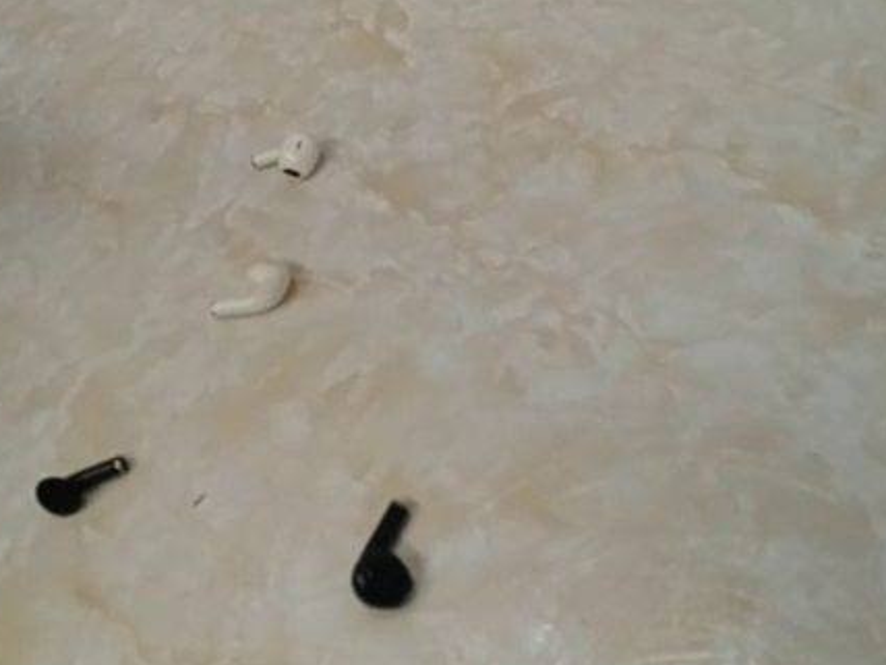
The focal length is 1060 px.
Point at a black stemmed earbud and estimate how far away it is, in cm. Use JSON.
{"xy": [79, 485], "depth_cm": 34.7}
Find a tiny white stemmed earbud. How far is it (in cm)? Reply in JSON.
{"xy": [288, 156], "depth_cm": 41.4}
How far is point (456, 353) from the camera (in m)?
0.330
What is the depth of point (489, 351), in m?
0.325
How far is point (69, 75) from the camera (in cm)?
53.3
